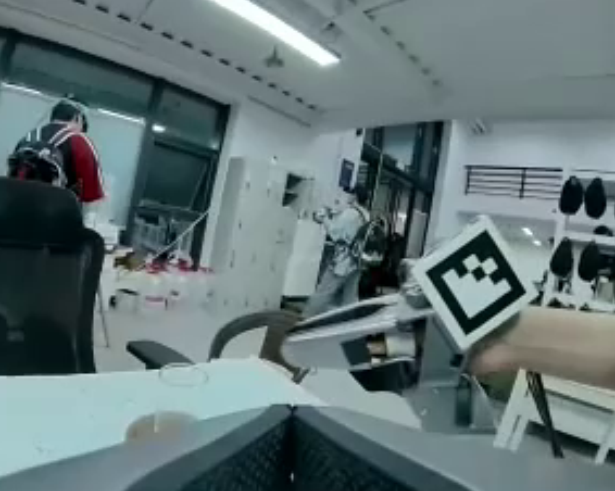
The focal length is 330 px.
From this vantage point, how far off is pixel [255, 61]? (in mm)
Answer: I'd estimate 3372 mm.
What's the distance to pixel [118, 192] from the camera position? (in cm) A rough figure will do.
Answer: Somewhere near 326 cm.
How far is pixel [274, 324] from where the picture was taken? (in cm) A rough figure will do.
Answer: The depth is 161 cm.
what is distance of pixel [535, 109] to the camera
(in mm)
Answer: Estimated at 2678 mm.
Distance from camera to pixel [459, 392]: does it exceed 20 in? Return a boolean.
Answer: False
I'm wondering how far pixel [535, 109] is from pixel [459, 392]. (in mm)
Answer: Best guess: 3509 mm.
